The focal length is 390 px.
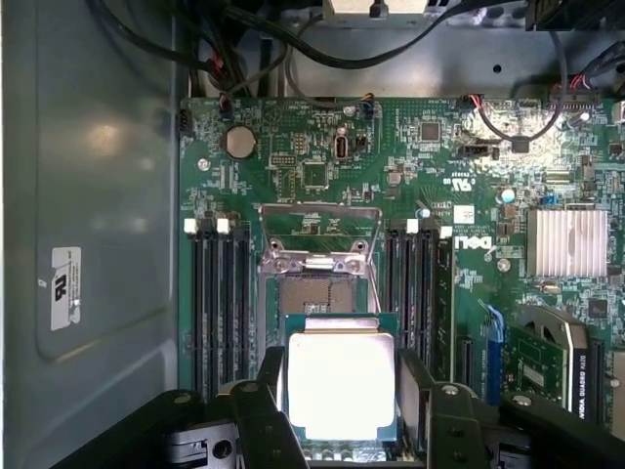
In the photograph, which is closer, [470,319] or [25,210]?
[25,210]

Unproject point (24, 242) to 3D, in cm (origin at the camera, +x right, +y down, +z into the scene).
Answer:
(-9.3, 0.1, 12.3)

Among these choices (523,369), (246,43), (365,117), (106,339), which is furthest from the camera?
(246,43)

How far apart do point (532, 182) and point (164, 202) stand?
0.235 meters

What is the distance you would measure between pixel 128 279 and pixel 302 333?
0.105 metres

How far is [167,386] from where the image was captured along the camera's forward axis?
0.250 meters

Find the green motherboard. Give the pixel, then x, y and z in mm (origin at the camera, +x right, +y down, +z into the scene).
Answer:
(293, 148), at (-12, -59, 251)

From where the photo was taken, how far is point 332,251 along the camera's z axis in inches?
9.87

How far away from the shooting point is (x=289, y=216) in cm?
25.1

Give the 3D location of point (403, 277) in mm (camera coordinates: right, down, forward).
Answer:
(59, 24, 246)

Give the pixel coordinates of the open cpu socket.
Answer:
(314, 294)

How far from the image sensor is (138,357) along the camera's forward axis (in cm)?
20.5

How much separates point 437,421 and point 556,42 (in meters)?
0.233

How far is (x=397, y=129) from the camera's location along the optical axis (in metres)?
0.248

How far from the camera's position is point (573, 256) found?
23.7cm

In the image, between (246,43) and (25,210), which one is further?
(246,43)

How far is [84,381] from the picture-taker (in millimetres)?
156

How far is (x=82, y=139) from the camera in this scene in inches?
6.02

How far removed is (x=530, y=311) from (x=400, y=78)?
169 mm
